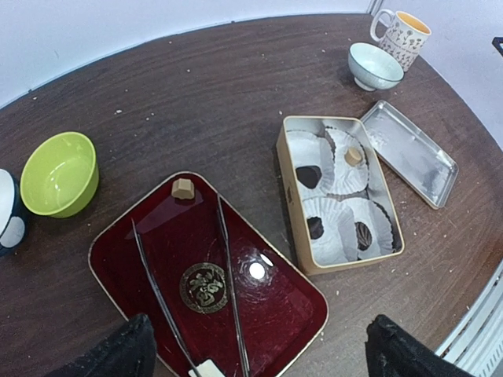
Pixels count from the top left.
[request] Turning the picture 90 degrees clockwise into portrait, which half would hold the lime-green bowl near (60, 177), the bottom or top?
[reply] Top
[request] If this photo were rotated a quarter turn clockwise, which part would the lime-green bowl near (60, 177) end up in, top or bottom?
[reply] Top
